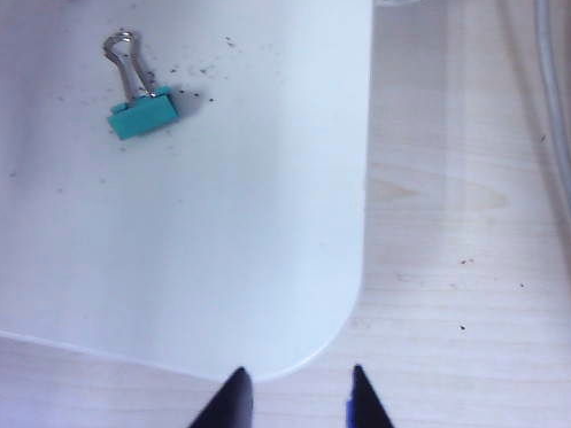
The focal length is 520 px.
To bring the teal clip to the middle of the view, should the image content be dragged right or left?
right

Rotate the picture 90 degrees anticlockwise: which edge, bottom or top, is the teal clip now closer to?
bottom

